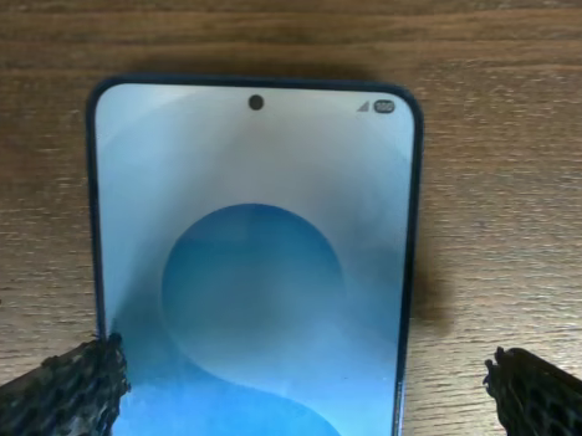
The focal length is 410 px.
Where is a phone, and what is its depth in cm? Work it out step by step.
Position in the image: (255, 172)
Endpoints: (95, 260), (412, 260)
Apparent span = 412 - 95 = 317 px
Physical span ~ 7.8 cm
Depth = focal length * physical span / apparent span = 410 * 7.8 / 317 = 10.1 cm
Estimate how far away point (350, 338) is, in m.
0.103
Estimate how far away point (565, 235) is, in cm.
11.0
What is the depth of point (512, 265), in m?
0.111
